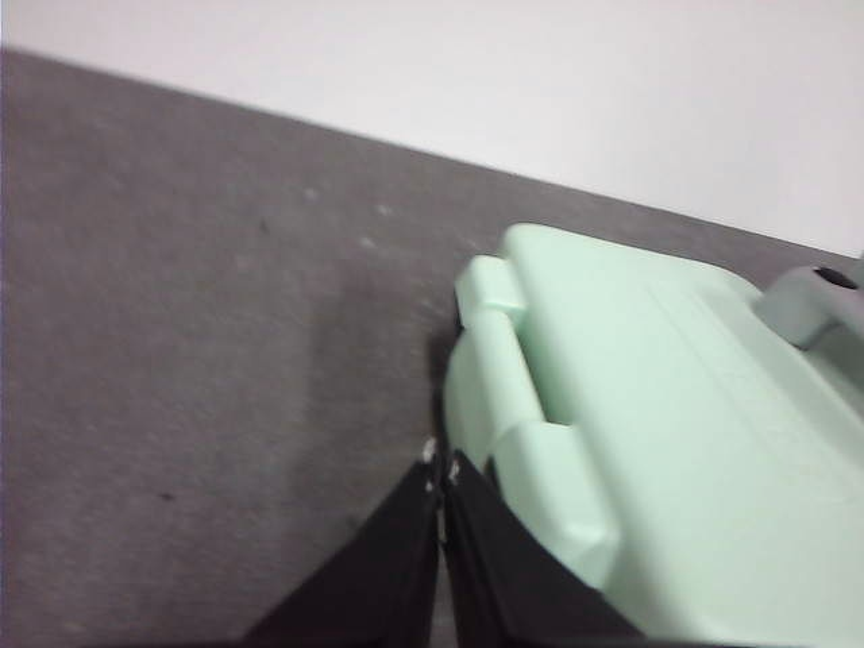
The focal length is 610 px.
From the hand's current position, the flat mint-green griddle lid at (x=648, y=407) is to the right.
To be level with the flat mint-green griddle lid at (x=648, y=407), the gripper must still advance 0.10 m.
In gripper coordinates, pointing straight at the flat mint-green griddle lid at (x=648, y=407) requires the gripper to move down.
